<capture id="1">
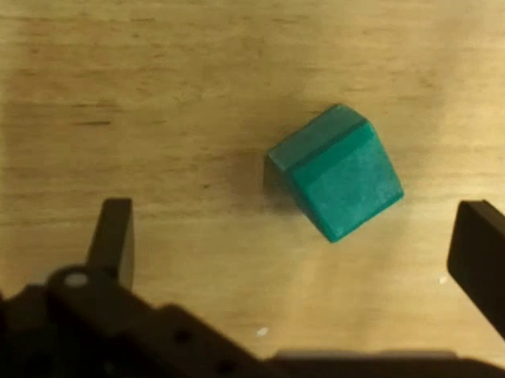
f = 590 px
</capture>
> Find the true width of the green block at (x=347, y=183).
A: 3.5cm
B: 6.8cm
A
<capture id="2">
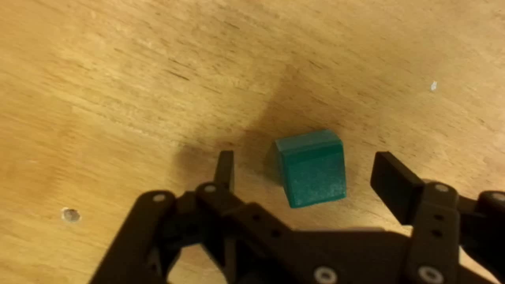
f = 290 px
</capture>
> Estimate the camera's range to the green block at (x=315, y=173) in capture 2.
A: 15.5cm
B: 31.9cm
A
